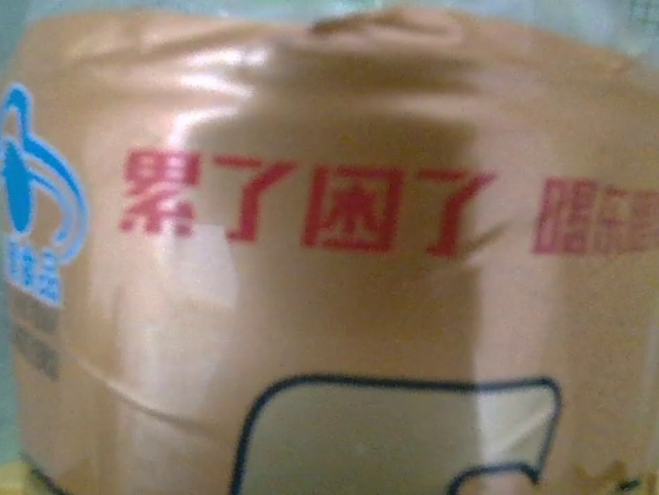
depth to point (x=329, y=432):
2.0in
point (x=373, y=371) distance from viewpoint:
2.0in
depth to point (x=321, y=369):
2.0in
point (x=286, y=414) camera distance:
2.0in
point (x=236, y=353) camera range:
2.0in
